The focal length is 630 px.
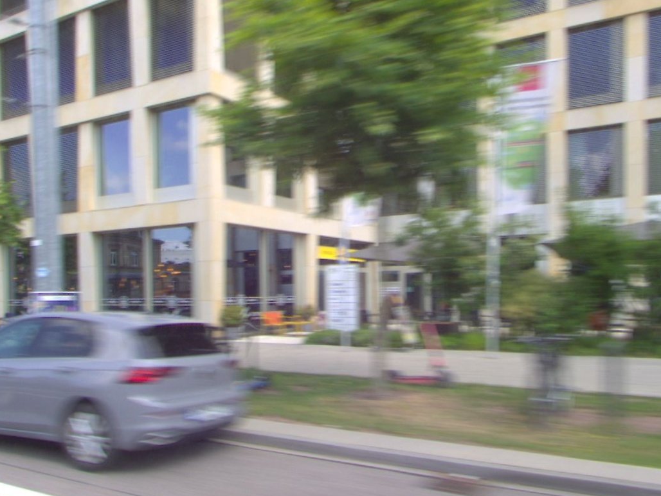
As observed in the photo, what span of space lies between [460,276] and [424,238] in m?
1.53

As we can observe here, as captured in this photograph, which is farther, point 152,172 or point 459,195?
point 152,172

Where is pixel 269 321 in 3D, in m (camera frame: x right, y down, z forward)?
(-2.10, 2.42, 21.27)

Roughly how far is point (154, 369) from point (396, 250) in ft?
46.4

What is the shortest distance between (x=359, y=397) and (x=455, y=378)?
6.92 ft

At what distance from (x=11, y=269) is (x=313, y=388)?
19.3m

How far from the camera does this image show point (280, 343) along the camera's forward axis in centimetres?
1748

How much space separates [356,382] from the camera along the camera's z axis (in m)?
10.6

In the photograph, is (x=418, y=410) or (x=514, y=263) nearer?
(x=418, y=410)

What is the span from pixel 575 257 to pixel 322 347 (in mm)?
6358

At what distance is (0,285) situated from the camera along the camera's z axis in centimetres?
2475

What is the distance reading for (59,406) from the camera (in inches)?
232

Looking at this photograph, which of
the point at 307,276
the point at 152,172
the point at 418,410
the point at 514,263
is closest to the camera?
the point at 418,410

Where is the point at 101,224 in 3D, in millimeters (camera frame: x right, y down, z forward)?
(-7886, -746, 21718)

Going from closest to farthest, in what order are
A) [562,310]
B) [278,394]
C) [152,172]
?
[278,394] → [562,310] → [152,172]

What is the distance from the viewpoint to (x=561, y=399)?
789 centimetres

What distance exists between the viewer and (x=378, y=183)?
9340 mm

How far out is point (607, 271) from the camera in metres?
14.2

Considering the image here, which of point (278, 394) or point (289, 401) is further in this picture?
point (278, 394)

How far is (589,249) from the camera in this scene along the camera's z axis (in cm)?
1376

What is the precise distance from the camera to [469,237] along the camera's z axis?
16789 millimetres

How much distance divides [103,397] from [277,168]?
424 centimetres

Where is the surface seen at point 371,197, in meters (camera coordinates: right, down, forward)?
(0.65, -0.76, 10.11)
